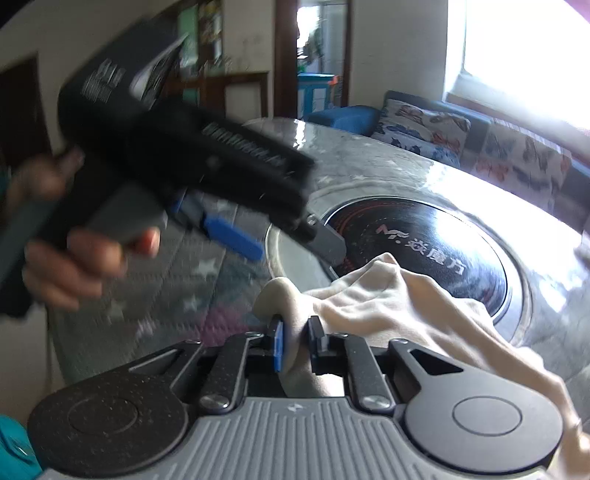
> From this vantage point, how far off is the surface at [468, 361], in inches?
6.3 in
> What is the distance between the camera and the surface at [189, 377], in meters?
0.068 m
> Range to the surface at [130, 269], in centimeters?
24.6 cm
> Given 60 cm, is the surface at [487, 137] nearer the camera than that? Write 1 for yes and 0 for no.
0
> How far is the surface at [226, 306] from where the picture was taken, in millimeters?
218 mm
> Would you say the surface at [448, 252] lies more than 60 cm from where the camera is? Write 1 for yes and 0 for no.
0
